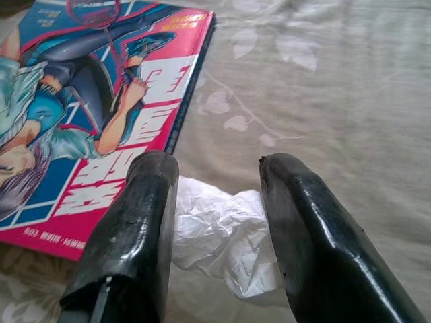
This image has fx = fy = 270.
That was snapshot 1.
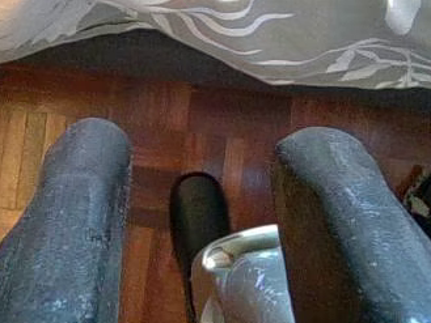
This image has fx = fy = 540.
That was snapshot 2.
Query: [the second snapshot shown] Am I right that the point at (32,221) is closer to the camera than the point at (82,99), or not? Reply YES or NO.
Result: YES
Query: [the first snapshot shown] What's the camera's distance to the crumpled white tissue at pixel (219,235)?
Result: About 9.4 cm
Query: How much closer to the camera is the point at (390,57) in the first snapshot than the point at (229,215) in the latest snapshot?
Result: 47.9 cm
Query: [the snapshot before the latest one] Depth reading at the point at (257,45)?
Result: About 21.5 cm
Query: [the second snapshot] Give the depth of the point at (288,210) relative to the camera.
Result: About 9.6 cm
